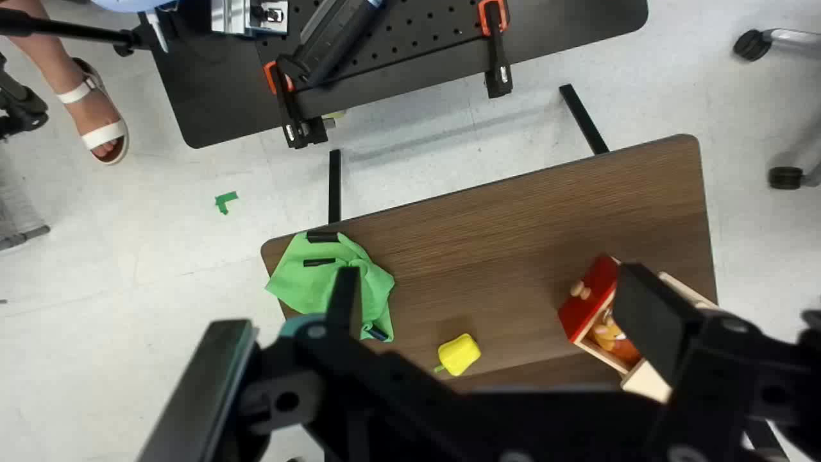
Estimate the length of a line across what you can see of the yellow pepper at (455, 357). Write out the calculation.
Real span ≈ 5.1 cm
Edge pixels: (442, 343), (466, 369)
Span in pixels = √((466 − 442)² + (369 − 343)²) = 35 px
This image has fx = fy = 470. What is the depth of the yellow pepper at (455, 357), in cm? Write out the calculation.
Distance = focal length × real span / span in pixels = 470 × 5.1 / 35 = 68.5 cm
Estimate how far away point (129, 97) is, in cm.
138.6
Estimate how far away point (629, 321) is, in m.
0.153
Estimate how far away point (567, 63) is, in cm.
126.1
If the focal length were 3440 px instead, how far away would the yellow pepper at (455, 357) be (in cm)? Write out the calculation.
Distance = focal length × real span / span in pixels = 3440 × 5.1 / 35 = 501.3 cm
